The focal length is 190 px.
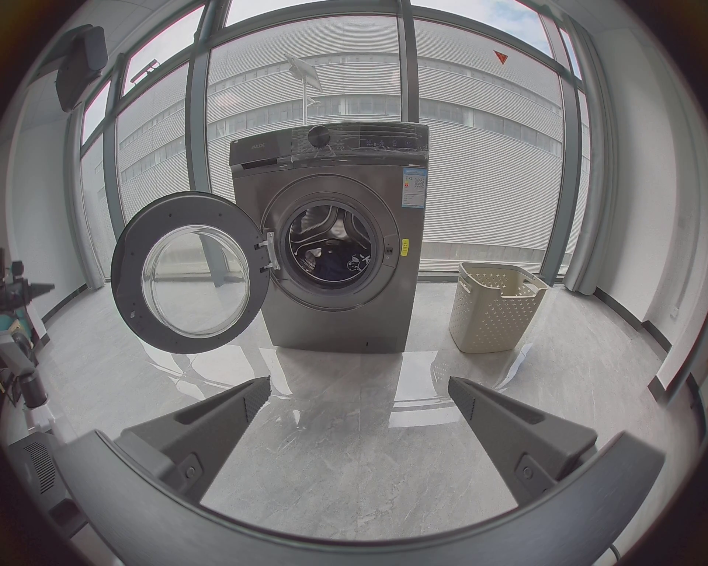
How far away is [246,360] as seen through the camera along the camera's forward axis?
74.8cm

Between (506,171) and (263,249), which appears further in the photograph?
(506,171)

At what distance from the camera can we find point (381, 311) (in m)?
0.687

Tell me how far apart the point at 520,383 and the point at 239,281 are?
3.672 ft

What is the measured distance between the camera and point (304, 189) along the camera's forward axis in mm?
512

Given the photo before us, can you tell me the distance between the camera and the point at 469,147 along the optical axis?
0.997 meters

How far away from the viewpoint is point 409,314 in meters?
0.686

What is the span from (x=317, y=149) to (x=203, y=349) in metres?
0.665

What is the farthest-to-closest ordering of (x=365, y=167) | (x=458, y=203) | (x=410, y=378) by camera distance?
(x=458, y=203)
(x=410, y=378)
(x=365, y=167)

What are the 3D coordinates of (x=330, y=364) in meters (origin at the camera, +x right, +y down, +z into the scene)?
(-0.102, 0.346, 0.759)

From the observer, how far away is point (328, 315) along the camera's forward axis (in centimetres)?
71.1

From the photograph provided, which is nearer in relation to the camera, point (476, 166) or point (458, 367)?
point (458, 367)

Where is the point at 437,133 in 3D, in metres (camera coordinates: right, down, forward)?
(0.531, -0.947, 0.972)

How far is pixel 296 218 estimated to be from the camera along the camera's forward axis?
561 mm

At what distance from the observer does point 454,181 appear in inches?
44.12

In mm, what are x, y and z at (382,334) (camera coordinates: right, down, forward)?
(111, 209, 738)

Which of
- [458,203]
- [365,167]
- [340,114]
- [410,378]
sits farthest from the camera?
[458,203]

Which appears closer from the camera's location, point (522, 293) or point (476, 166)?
point (522, 293)

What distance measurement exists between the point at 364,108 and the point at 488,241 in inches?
51.84

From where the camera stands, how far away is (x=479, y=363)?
0.705 metres

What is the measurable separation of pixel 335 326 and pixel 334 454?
0.447 metres

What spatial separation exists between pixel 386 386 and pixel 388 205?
0.627 m

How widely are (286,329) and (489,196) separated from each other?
155.6 cm
